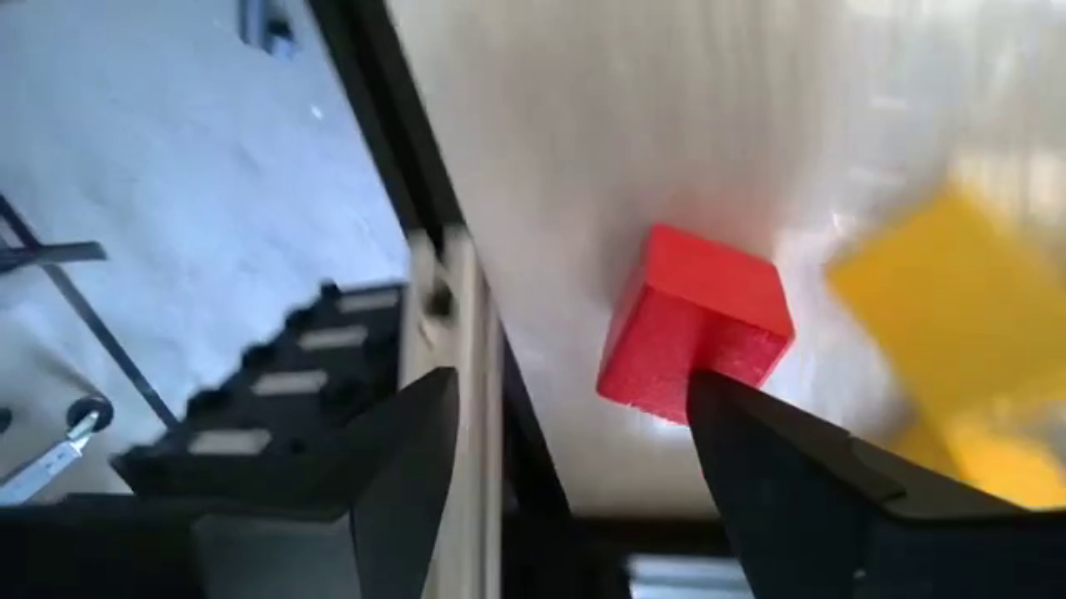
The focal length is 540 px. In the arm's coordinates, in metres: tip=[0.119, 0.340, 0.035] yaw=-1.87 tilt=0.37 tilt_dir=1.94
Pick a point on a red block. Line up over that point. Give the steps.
Red block: pixel (702, 318)
Going straight down, the gripper lands at: (593, 359)
Error right in the image ~ 0.021 m
Error up in the image ~ 0.018 m
Image right, in the arm's axes = (cos(yaw), sin(yaw)) = (cos(-1.87), sin(-1.87)) = (-0.295, -0.956)
Image up, in the arm's axes = (-sin(yaw), cos(yaw)) = (0.956, -0.295)
Move = error right * image right + error up * image up = 0.021 * (-0.295, -0.956) + 0.018 * (0.956, -0.295) = (0.011, -0.025) m
Goal = tip + move = (0.119, 0.340) + (0.011, -0.025) = (0.130, 0.315) m
Length of the move = sqrt(0.011**2 + (-0.025)**2) = 0.027 m
Already lined up (within 0.02 m)? 0.027 >= 0.02, so no
